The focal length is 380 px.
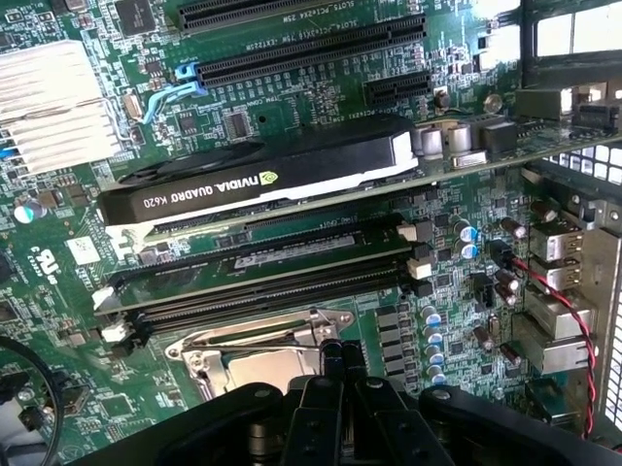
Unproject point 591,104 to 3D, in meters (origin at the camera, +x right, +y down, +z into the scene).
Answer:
(0.084, -0.040, 0.113)

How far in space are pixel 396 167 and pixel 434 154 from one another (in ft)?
0.069

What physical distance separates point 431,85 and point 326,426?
0.132m

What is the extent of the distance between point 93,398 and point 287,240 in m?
0.152

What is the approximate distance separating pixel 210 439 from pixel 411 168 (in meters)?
0.085

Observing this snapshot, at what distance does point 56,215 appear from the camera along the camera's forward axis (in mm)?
175

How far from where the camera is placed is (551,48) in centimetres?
14.7

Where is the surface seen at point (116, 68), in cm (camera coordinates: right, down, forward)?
(-7.9, -6.8, 15.3)

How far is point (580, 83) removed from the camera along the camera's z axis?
0.128 meters

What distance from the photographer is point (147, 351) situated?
208 millimetres

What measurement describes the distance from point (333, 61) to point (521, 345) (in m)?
0.180

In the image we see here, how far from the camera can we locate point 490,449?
0.085 metres

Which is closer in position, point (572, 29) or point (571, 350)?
point (572, 29)

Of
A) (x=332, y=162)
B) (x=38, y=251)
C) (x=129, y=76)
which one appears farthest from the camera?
(x=38, y=251)

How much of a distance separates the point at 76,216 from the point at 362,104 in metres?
0.140

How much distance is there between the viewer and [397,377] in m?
0.216

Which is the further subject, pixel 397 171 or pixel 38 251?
pixel 38 251

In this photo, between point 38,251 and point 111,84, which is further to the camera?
point 38,251

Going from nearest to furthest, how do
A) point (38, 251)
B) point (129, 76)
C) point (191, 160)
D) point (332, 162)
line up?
point (332, 162) < point (191, 160) < point (129, 76) < point (38, 251)

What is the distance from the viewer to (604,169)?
0.421 ft

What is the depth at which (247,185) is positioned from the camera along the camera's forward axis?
0.102m

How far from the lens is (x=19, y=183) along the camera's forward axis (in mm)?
169

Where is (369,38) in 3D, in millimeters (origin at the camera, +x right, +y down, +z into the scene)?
(23, -76, 144)
